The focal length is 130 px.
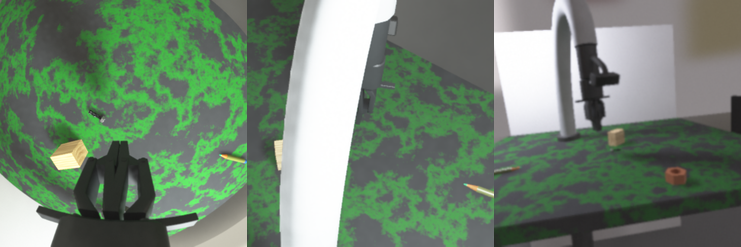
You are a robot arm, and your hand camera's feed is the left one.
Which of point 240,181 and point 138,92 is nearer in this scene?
point 138,92

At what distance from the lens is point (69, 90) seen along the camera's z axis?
0.183 m

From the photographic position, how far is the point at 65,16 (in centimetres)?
13.6

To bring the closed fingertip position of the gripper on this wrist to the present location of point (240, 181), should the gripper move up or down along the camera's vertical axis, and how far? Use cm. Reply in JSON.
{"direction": "down", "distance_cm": 14.1}

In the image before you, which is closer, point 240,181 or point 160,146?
point 160,146

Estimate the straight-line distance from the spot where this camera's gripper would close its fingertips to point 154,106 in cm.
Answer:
8.5

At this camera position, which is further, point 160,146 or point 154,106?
point 160,146

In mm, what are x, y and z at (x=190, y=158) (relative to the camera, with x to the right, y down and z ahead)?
(123, 66, 211)

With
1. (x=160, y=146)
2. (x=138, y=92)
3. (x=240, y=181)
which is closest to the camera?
(x=138, y=92)

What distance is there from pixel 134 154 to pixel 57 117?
0.484ft

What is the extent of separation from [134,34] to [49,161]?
0.292 meters

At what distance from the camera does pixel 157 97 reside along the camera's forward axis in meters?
0.175

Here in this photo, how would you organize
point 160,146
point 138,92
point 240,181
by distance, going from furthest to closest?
point 240,181, point 160,146, point 138,92

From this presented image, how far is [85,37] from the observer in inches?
5.93

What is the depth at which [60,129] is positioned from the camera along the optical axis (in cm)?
21.1

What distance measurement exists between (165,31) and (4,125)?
0.397m

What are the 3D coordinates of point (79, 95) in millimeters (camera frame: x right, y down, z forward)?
(-66, -42, 185)

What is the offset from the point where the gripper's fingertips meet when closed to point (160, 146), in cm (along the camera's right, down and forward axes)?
(6.4, 1.1, 7.1)

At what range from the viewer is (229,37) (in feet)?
0.396

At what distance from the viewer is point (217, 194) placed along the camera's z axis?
253 mm

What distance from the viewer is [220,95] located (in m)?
0.161

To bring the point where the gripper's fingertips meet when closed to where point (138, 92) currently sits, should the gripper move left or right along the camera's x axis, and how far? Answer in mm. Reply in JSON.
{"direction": "right", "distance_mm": 24}

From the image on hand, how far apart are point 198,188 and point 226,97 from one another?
217mm

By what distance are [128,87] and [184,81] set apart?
8.0cm

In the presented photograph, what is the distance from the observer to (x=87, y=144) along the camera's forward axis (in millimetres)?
217

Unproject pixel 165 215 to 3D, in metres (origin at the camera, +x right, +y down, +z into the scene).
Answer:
(0.116, 0.268, 0.296)

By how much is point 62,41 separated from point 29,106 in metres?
0.135
